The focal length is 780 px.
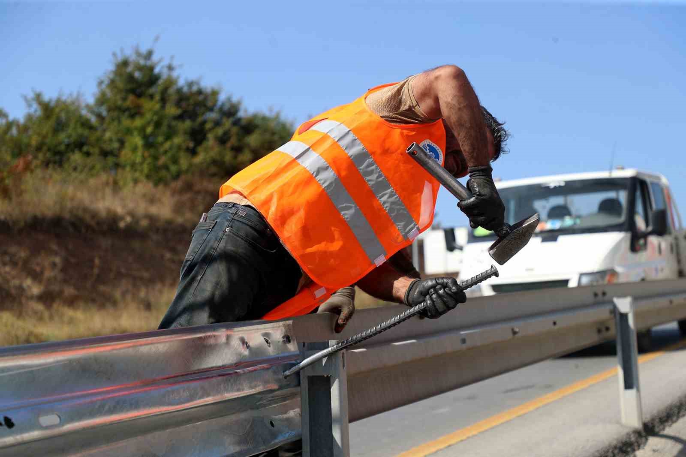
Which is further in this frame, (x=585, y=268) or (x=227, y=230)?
(x=585, y=268)

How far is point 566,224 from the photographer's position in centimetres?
952

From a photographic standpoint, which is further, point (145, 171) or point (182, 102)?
point (182, 102)

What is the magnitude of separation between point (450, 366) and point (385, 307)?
1.82ft

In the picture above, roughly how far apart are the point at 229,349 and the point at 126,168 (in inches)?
851

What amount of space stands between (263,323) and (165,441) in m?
0.45

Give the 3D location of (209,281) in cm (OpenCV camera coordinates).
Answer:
(-46, 19, 271)

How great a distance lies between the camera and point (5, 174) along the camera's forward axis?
1755 centimetres

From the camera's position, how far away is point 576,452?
431 cm

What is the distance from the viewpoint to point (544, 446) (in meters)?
4.54

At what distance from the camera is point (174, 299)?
280cm

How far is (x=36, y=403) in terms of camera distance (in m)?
1.45

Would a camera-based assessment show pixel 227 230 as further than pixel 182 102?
No

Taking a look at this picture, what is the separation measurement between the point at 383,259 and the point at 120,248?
54.2ft

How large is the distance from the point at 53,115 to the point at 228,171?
18.7 feet

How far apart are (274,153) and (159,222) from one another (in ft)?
59.0

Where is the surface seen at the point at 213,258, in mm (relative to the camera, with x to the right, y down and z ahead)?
(-457, 105, 2758)

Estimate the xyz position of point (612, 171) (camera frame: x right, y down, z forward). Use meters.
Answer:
(3.38, -0.72, 9.80)

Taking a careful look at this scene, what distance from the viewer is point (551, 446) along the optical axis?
4.54 meters

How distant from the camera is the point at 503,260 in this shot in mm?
2646

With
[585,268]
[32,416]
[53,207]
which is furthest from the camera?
[53,207]

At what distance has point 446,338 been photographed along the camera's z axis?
3.16m

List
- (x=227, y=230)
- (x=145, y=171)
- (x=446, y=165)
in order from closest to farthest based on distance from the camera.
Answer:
(x=227, y=230) < (x=446, y=165) < (x=145, y=171)
